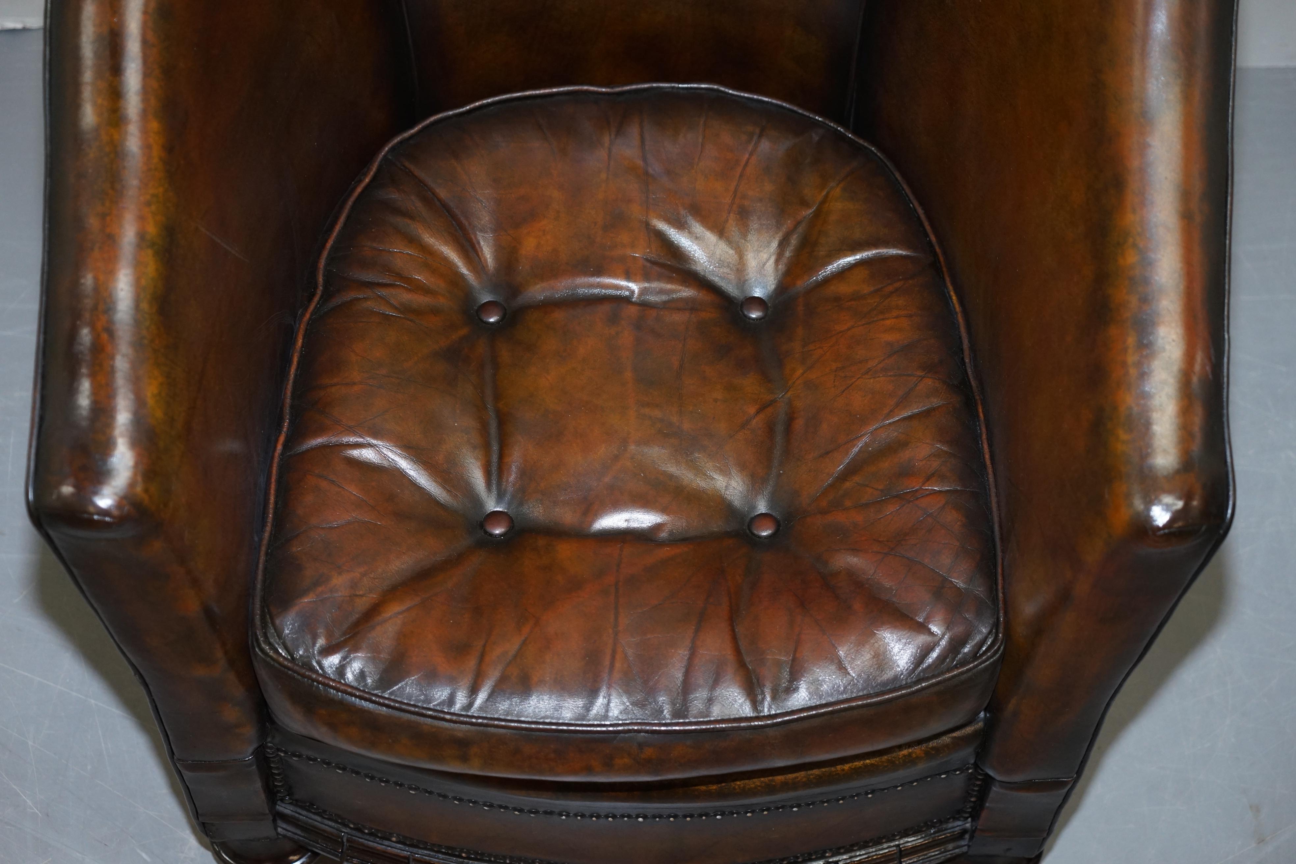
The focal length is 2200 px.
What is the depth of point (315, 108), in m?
1.56
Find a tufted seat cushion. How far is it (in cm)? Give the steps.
Position in the image: (629, 453)
Opposite edges: (271, 505), (976, 407)
Span in the image = √((976 − 271)² + (505 − 407)²) = 712 px
True span ≈ 49.0 cm
Depth = focal length × true span ÷ span in the image = 2200 × 49.0 ÷ 712 = 151.4 cm
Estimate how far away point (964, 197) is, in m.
1.55
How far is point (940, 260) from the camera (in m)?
1.60
